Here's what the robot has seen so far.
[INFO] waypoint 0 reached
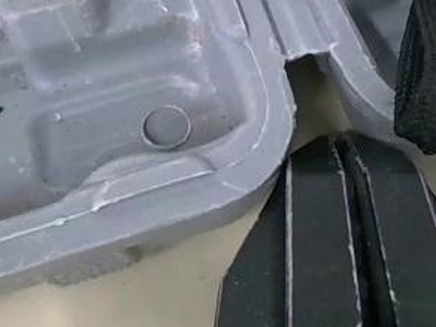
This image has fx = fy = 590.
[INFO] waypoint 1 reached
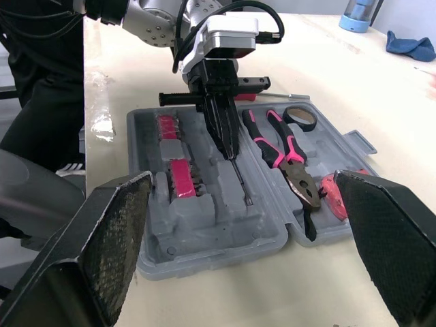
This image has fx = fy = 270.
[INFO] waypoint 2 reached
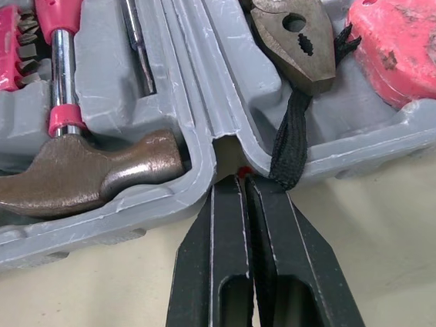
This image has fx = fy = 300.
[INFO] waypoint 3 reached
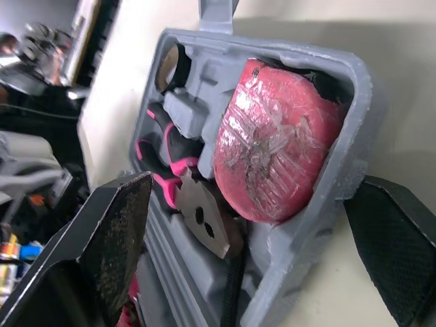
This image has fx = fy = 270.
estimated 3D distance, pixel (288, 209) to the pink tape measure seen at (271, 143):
2 cm
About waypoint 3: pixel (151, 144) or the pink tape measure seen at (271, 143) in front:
the pink tape measure seen at (271, 143)
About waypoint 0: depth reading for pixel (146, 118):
10 cm
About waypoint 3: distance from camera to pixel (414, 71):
8 cm
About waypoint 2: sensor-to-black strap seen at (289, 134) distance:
9 cm
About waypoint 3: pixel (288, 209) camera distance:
8 cm
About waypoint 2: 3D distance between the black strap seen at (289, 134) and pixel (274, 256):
4 cm
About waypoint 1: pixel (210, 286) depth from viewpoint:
19 cm
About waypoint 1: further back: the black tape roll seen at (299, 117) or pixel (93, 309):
the black tape roll seen at (299, 117)
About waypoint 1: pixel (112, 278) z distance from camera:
7 cm
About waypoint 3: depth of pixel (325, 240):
8 cm
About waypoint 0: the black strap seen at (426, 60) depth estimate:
8 cm
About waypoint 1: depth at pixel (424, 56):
60 cm
